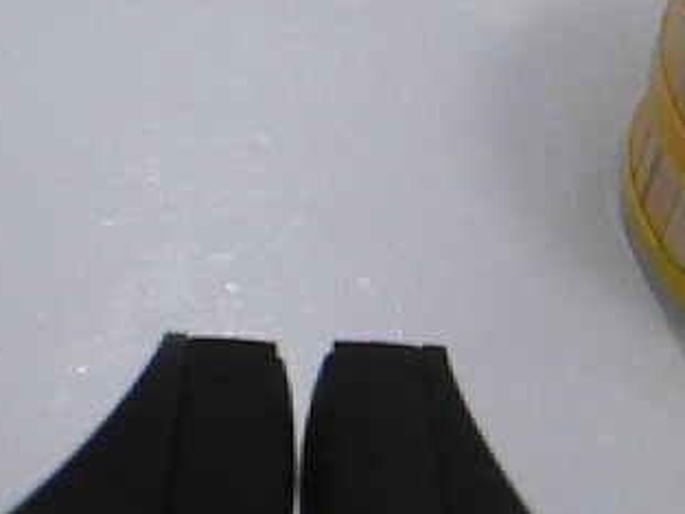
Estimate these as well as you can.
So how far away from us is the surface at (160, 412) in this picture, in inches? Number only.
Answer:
3.8
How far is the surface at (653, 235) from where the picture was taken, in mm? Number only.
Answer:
445
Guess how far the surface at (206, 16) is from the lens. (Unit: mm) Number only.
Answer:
552
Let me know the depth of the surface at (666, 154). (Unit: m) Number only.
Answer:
0.421
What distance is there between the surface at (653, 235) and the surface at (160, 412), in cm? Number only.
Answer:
37.6
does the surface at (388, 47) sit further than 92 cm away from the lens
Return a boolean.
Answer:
False
